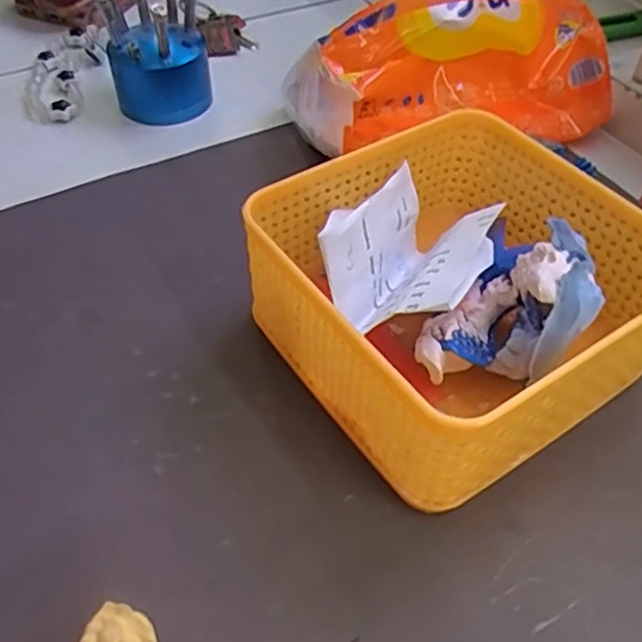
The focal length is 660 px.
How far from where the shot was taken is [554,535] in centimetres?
23.3

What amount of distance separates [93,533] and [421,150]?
0.209 metres

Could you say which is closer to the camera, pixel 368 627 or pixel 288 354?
pixel 368 627

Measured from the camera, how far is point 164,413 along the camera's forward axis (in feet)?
0.863

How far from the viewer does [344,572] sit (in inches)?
8.85

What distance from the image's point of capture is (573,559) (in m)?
0.228

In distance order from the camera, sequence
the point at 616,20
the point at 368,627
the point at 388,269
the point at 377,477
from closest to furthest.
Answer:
the point at 368,627 → the point at 377,477 → the point at 388,269 → the point at 616,20

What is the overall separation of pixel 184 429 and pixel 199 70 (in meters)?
0.238

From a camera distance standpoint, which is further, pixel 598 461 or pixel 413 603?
pixel 598 461

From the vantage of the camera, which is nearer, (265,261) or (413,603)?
(413,603)

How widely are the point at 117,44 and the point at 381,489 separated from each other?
30.1 centimetres

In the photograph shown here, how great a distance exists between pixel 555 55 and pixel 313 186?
0.620ft

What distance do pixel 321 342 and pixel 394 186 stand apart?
0.261 ft

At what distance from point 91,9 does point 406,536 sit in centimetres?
42.1

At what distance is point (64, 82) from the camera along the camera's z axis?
0.418 m

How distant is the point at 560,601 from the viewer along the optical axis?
218mm

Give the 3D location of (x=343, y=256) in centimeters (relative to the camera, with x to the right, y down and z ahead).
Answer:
(0.9, -2.5, 25.5)

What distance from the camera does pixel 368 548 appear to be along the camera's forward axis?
0.230m

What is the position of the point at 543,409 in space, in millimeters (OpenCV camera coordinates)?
(74, 30, 219)

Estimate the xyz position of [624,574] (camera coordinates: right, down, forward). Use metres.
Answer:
(0.105, 0.088, 0.225)

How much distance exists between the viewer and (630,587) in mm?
222

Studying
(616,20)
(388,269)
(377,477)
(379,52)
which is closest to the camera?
(377,477)

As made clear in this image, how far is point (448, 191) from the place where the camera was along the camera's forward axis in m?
0.330
